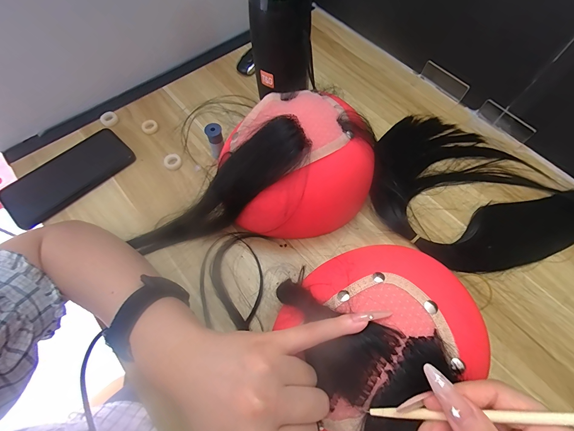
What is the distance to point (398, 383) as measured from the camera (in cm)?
18.9

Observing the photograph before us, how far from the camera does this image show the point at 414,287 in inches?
8.43

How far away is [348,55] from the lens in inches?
20.17

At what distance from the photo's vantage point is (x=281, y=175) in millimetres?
274

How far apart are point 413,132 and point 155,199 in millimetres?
395

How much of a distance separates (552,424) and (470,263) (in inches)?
8.48

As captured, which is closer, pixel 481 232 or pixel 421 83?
pixel 481 232

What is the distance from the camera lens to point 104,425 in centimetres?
41.4

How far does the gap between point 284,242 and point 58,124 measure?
1.296ft

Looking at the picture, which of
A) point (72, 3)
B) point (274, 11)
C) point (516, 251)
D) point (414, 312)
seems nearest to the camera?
point (414, 312)

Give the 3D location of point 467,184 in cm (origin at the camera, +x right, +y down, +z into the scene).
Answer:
(25.5, -4.4, 39.9)

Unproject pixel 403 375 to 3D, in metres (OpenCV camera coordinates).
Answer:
(0.078, 0.107, 0.189)

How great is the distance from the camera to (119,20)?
320mm

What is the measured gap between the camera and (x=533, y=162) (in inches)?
16.46

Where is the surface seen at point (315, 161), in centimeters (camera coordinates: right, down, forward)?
(2.7, -5.2, 27.3)

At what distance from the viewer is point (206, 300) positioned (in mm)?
323

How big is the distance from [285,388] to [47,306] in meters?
0.219

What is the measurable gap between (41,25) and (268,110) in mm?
198

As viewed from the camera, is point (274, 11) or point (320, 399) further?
point (274, 11)

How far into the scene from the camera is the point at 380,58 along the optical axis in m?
0.517

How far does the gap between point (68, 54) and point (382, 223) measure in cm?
40.7

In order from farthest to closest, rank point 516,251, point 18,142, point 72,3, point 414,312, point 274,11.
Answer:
point 18,142
point 516,251
point 274,11
point 72,3
point 414,312

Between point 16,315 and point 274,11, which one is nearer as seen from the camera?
point 16,315
